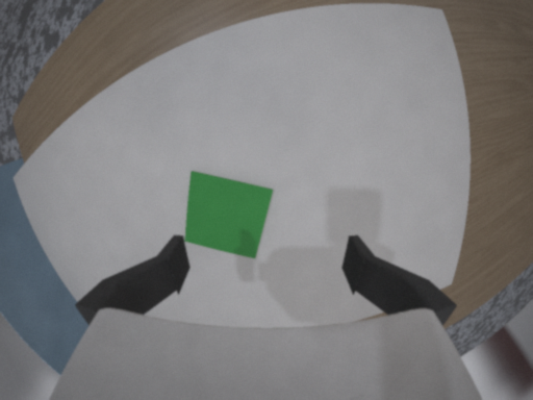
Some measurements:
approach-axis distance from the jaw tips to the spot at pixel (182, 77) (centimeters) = 8.6
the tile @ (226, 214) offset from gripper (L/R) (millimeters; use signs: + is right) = -35
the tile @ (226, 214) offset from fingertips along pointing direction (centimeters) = 7.8
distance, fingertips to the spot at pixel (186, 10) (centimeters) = 20.1
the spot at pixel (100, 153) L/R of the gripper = left
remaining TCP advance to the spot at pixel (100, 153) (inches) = 3.5
